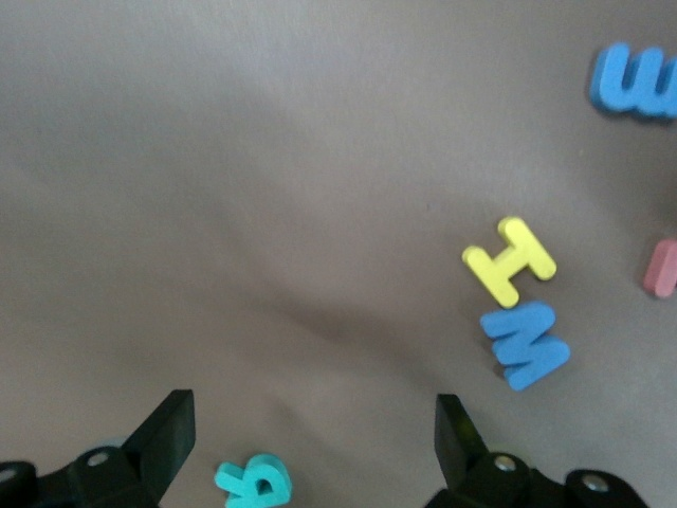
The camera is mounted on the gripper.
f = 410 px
the teal letter at pixel [254, 478] range from camera - 8.0 inches
viewer distance to the spot at [323, 384] - 7.9 inches
camera range to the spot at [522, 220] - 7.2 inches
measured depth of the spot at [310, 262] - 7.5 inches
range to the spot at [353, 323] - 7.7 inches
